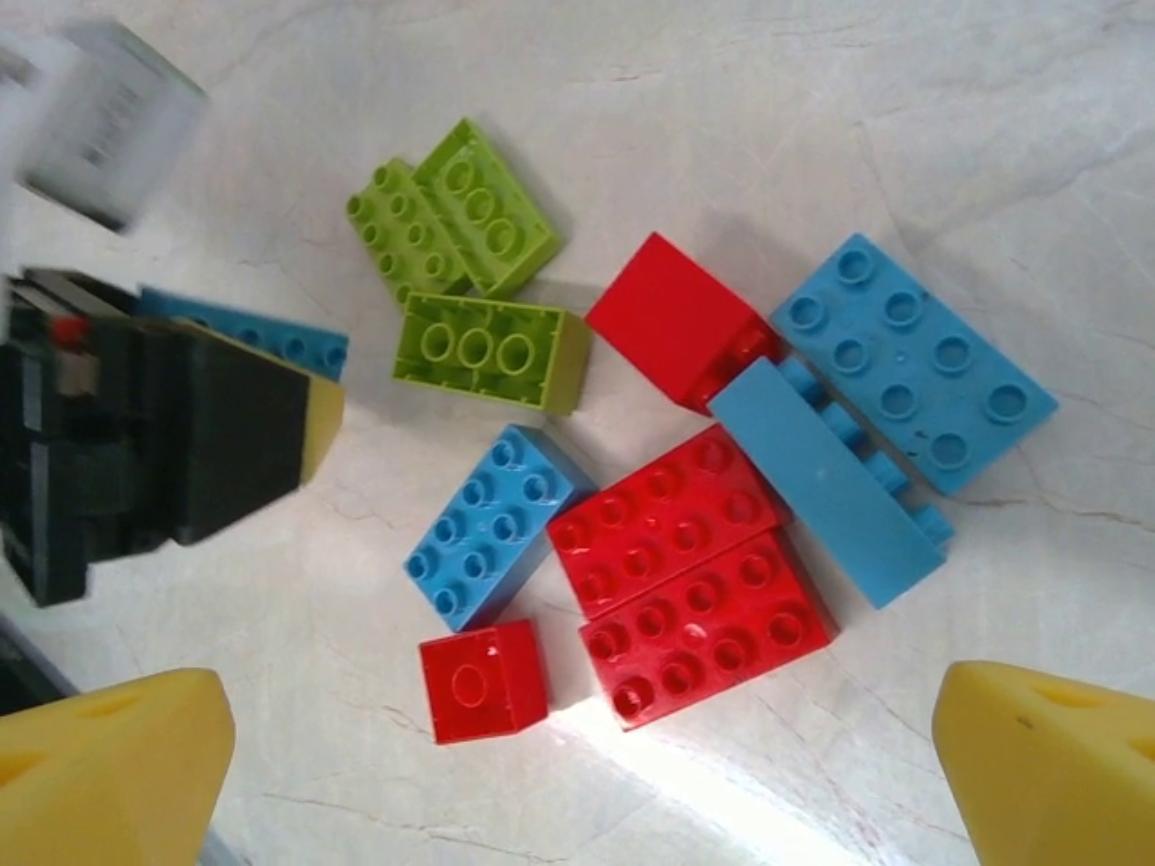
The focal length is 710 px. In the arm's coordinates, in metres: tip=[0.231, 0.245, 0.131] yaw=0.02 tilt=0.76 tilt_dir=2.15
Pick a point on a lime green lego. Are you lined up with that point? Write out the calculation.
Lime green lego: at (498, 350)
Where the gripper would land if lowered straight down: (756, 627)
Gap right in the image ≈ -0.077 m
Gap up in the image ≈ 0.084 m
Image right, in the arm's axes = (cos(yaw), sin(yaw)) = (cos(0.02), sin(0.02)) = (1.000, 0.020)
Image up, in the arm's axes = (-sin(yaw), cos(yaw)) = (-0.020, 1.000)
Move = gap right * image right + gap up * image up = -0.077 * (1.000, 0.020) + 0.084 * (-0.020, 1.000) = (-0.079, 0.082) m
Target = tip + move = (0.231, 0.245) + (-0.079, 0.082) = (0.152, 0.327) m
Length of the move = sqrt((-0.079)^2 + 0.082^2) = 0.114 m
Lined up (within 0.02 m)? 0.114 >= 0.02, so no
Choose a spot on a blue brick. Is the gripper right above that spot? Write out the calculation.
Blue brick: at (941, 392)
Where the gripper would land if lowered straight down: (756, 627)
Gap right in the image ≈ 0.047 m
Gap up in the image ≈ 0.056 m
Image right, in the arm's axes = (cos(yaw), sin(yaw)) = (cos(0.02), sin(0.02)) = (1.000, 0.020)
Image up, in the arm's axes = (-sin(yaw), cos(yaw)) = (-0.020, 1.000)
Move = gap right * image right + gap up * image up = 0.047 * (1.000, 0.020) + 0.056 * (-0.020, 1.000) = (0.046, 0.057) m
Target = tip + move = (0.231, 0.245) + (0.046, 0.057) = (0.277, 0.302) m
Length of the move = sqrt(0.046^2 + 0.057^2) = 0.073 m
Lined up (within 0.02 m)? 0.073 >= 0.02, so no
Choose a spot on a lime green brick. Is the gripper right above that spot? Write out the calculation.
Lime green brick: at (502, 239)
Where the gripper would land if lowered straight down: (756, 627)
Gap right in the image ≈ -0.084 m
Gap up in the image ≈ 0.129 m
Image right, in the arm's axes = (cos(yaw), sin(yaw)) = (cos(0.02), sin(0.02)) = (1.000, 0.020)
Image up, in the arm's axes = (-sin(yaw), cos(yaw)) = (-0.020, 1.000)
Move = gap right * image right + gap up * image up = -0.084 * (1.000, 0.020) + 0.129 * (-0.020, 1.000) = (-0.087, 0.127) m
Target = tip + move = (0.231, 0.245) + (-0.087, 0.127) = (0.144, 0.372) m
Length of the move = sqrt((-0.087)^2 + 0.127^2) = 0.154 m
Lined up (within 0.02 m)? 0.154 >= 0.02, so no
